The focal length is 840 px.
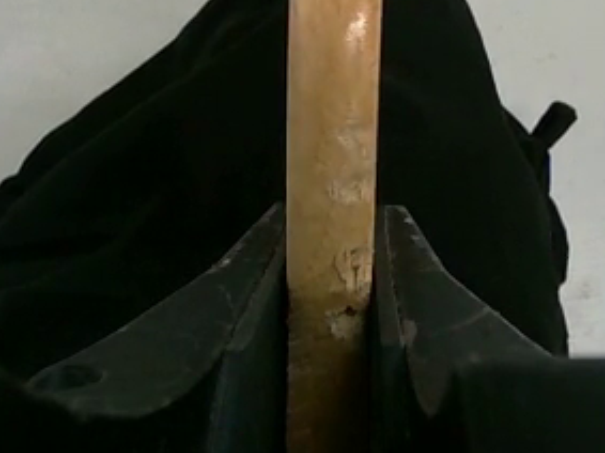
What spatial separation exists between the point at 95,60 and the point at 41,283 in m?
0.182

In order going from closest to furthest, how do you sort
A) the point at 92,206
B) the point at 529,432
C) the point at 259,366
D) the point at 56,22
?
1. the point at 529,432
2. the point at 259,366
3. the point at 92,206
4. the point at 56,22

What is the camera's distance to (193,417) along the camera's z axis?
62 mm

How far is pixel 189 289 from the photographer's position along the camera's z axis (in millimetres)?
104

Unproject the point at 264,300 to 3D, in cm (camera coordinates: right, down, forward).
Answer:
(-0.4, 0.8, 9.9)

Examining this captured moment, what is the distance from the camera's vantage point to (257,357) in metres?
0.089

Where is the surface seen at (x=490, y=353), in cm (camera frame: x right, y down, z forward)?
(1.8, 1.2, 8.1)

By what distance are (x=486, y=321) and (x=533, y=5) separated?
44.8 centimetres

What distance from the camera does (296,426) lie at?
0.371 ft

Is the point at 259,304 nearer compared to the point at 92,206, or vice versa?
the point at 259,304

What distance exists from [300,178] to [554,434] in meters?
0.081

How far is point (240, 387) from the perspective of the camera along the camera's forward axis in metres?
0.078

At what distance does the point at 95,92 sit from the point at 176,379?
0.382m

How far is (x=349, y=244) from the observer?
111 millimetres

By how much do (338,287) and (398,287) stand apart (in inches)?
0.47

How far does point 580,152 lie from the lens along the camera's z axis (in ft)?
1.515

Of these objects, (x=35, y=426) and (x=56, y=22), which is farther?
(x=56, y=22)

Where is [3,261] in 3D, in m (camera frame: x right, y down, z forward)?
(-0.102, 0.011, 0.302)

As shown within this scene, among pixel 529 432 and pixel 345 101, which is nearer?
pixel 529 432

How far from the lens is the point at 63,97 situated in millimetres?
434

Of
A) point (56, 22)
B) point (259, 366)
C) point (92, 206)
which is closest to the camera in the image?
point (259, 366)

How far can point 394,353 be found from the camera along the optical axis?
8.2 cm

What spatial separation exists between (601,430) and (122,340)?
64 millimetres
